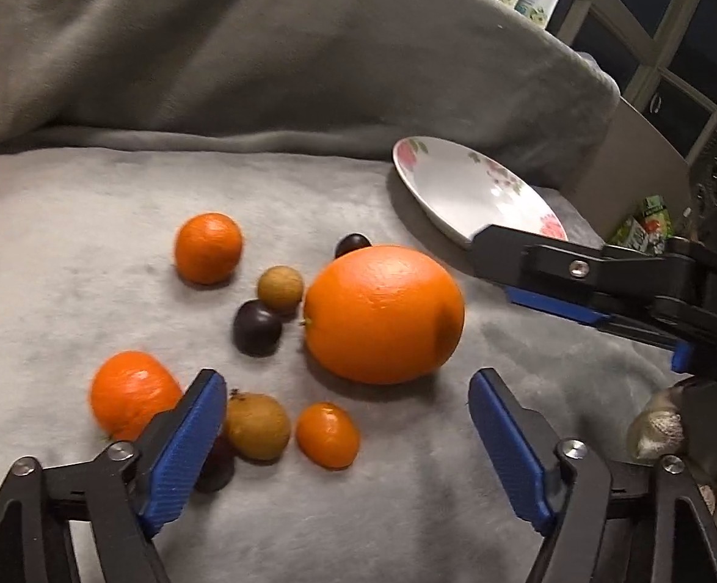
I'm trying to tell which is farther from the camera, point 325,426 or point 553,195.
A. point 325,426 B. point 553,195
B
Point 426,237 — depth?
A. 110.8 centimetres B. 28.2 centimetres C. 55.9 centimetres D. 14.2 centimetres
B
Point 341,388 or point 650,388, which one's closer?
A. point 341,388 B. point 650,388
A
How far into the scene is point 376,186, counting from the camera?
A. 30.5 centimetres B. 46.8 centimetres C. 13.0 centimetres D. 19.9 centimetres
A
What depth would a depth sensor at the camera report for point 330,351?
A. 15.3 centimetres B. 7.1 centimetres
A
